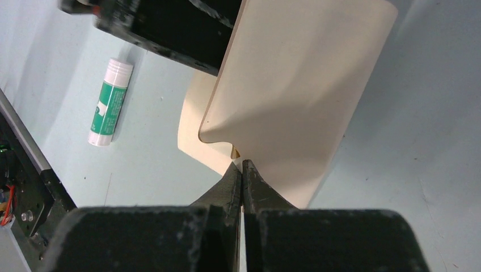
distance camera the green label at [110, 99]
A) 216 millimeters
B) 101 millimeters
A
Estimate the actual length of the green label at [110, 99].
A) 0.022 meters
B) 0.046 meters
B
